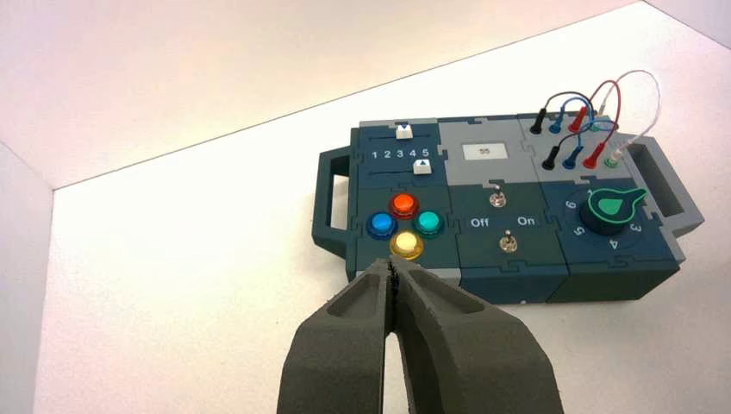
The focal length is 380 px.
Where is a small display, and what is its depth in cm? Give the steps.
Pixel: (483, 151)
Opposite edges: (464, 152), (506, 150)
Apparent size = √((506 - 464)² + (152 - 150)²) = 42 px
Physical size ≈ 4.9 cm
Distance from the camera = focal length · physical size / apparent size = 380 · 4.9 / 42 = 44.3 cm
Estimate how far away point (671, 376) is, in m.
0.368
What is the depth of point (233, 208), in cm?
52.2
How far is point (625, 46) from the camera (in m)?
0.670
